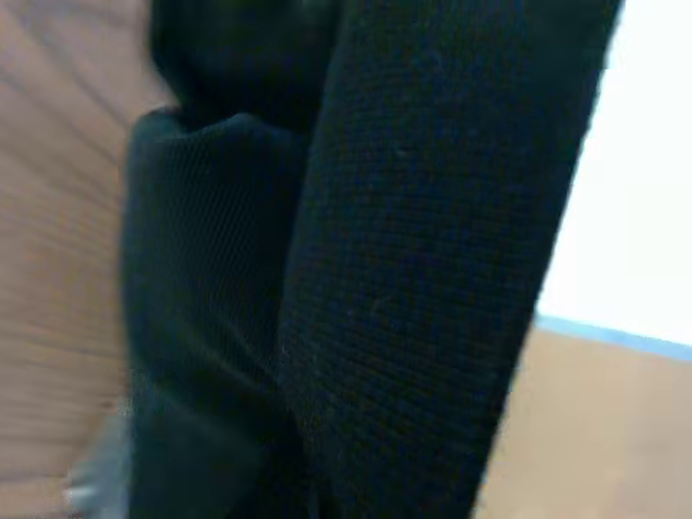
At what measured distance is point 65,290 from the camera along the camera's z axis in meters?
0.257

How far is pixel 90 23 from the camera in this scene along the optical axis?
0.811 feet

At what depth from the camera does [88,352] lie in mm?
270

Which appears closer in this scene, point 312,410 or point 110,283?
point 312,410

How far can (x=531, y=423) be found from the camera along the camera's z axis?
541 mm

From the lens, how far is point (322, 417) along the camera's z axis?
0.215 feet

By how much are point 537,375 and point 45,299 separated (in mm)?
499

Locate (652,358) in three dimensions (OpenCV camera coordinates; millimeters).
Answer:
(321, 104, 487)

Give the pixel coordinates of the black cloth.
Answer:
[436, 216]

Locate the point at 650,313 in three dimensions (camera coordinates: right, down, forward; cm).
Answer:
(28.7, 5.1, 43.8)

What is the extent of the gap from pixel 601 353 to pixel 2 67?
56.9 cm

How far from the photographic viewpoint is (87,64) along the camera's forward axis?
0.816ft

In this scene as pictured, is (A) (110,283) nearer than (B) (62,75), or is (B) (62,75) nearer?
(B) (62,75)

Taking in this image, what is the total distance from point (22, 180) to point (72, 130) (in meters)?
0.037

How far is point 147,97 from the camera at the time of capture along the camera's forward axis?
0.274 m

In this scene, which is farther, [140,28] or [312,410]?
[140,28]

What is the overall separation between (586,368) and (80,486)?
0.492 meters

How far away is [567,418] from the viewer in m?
0.525
